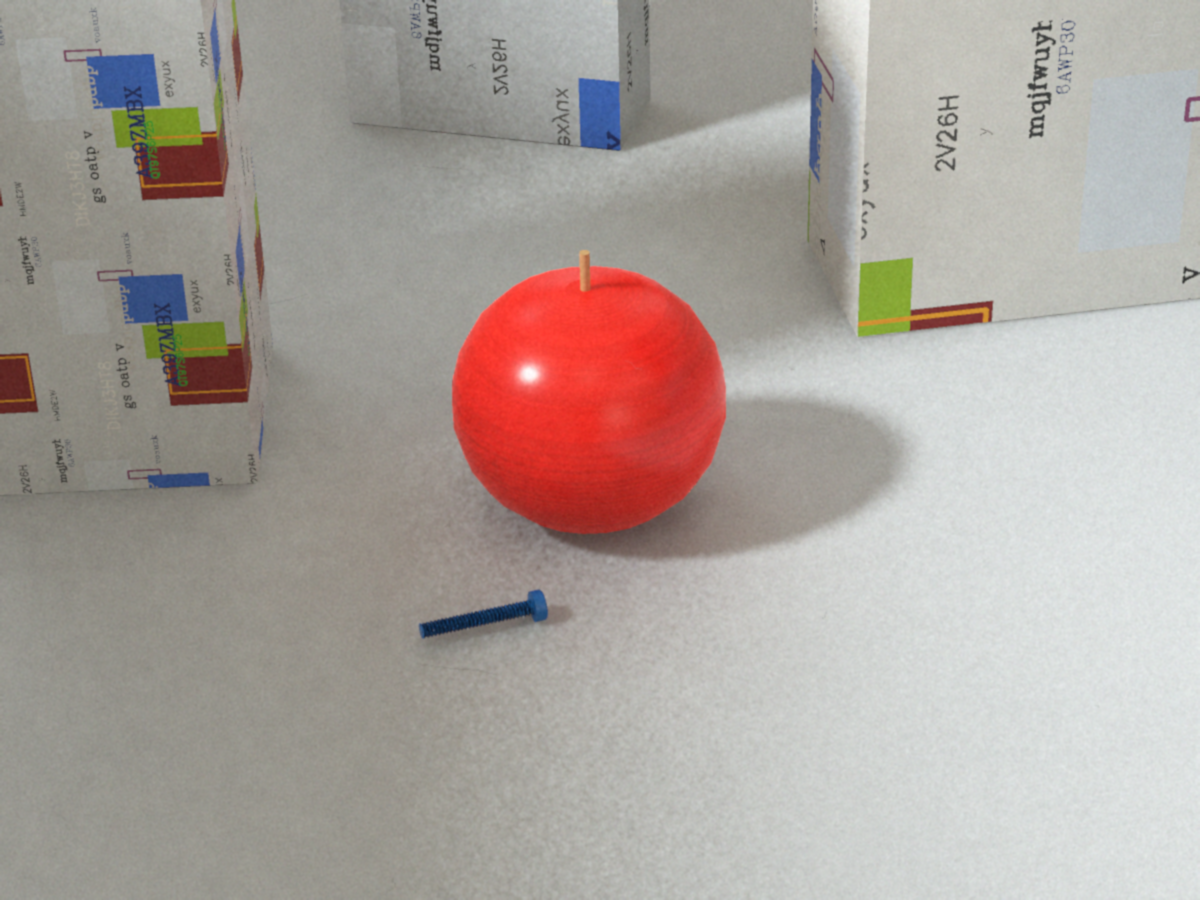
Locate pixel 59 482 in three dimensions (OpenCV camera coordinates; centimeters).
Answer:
(-14.0, 0.8, 66.2)

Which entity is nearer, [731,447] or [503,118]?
[731,447]

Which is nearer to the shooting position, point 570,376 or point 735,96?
point 570,376

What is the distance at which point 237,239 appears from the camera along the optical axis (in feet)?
2.117

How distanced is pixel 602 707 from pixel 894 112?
194 millimetres

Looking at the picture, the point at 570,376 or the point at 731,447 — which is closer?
the point at 570,376

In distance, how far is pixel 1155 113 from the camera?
2.288ft

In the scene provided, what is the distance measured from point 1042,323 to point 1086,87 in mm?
72

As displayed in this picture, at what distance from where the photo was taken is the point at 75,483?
0.663 metres

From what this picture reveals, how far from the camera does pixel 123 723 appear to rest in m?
0.586

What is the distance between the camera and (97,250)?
62.6cm

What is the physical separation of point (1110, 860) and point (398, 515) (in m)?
0.208

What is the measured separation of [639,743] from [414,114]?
320 millimetres

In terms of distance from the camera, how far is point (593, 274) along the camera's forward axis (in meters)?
0.628

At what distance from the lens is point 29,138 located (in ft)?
1.996

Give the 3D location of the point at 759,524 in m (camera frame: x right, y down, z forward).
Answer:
(0.040, 0.019, 0.646)

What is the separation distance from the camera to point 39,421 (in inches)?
25.67

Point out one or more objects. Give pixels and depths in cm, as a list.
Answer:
- bolt (489, 616): 60.9 cm
